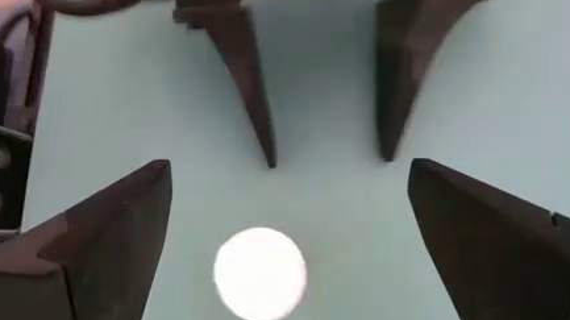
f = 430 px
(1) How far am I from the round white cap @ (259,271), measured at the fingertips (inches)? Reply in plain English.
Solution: The gap from the gripper tips to the round white cap @ (259,271) is around 1.4 inches.
